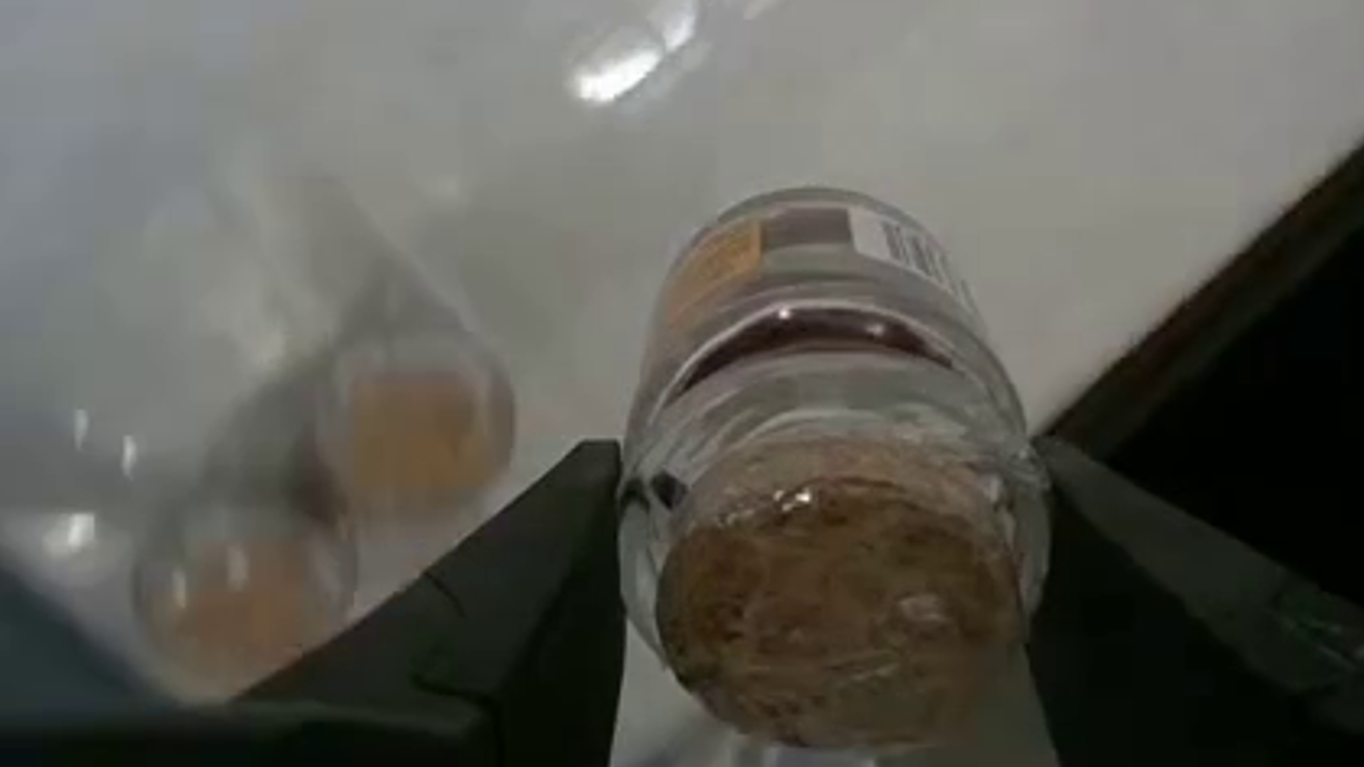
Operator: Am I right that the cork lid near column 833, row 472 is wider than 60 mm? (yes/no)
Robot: no
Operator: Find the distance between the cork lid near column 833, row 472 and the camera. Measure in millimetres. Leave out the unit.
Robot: 79
